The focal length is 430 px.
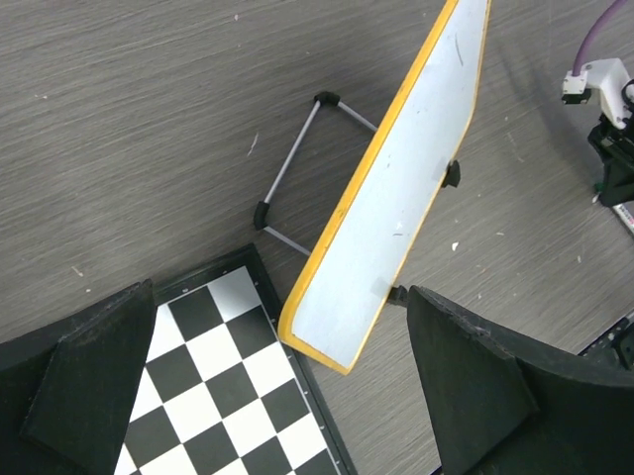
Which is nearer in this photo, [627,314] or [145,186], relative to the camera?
[145,186]

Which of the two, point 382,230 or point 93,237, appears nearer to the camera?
point 382,230

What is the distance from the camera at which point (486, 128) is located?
50.3 cm

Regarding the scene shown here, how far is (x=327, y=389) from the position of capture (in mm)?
404

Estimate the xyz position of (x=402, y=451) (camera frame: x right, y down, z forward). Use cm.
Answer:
(8.5, 21.3, 42.9)

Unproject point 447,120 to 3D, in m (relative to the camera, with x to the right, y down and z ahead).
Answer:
(0.106, -0.096, 0.360)

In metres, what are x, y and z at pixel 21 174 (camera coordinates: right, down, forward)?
(-0.234, -0.050, 0.321)

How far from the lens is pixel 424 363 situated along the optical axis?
13.2 cm

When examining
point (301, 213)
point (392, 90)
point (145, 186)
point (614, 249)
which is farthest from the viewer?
point (614, 249)

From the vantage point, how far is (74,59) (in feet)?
1.123

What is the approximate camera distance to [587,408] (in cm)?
6.2

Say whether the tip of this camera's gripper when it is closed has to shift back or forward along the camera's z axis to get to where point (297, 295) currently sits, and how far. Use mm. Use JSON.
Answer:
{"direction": "forward", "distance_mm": 61}

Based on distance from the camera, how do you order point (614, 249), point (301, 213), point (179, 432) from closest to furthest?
point (179, 432), point (301, 213), point (614, 249)

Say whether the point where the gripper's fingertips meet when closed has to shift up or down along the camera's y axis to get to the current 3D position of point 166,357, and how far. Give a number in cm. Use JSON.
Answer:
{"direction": "down", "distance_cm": 7.7}

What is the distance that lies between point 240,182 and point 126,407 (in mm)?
287

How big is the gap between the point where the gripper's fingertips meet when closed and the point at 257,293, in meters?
0.223

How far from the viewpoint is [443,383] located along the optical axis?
0.385 ft

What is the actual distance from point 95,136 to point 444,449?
1.136 feet

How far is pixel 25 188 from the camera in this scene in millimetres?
321

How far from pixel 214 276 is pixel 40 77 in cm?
21.6

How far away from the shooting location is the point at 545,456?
73mm

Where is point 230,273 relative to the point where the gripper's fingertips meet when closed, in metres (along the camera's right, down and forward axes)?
(-0.061, 0.012, 0.210)

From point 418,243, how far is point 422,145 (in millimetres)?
161

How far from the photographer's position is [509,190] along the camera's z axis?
50.8 centimetres

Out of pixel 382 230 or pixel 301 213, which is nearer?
pixel 382 230

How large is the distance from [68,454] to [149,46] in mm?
366

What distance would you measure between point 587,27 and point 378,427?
56.7cm
